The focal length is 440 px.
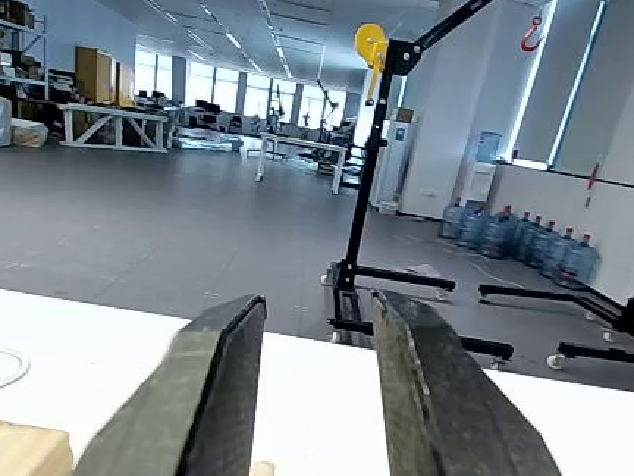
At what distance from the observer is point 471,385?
2.46 inches

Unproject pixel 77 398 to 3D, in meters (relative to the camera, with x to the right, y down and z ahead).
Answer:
(-0.168, 0.113, 0.300)

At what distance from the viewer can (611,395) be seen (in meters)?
0.439

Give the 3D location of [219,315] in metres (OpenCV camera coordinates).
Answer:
(-0.018, 0.014, 0.079)

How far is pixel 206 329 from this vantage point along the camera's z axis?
0.238ft

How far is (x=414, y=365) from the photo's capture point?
6.6cm

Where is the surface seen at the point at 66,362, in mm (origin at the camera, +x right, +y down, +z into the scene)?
(-198, 98, 341)

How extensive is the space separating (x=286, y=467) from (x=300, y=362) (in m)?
0.137

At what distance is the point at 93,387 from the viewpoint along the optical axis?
31.6 centimetres

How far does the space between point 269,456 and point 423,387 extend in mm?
250

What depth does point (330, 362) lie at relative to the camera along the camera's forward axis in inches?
16.21

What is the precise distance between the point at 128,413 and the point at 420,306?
52 millimetres

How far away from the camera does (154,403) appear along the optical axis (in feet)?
0.194

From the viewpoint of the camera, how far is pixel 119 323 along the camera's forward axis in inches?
16.27

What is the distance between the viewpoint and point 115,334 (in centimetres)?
39.4
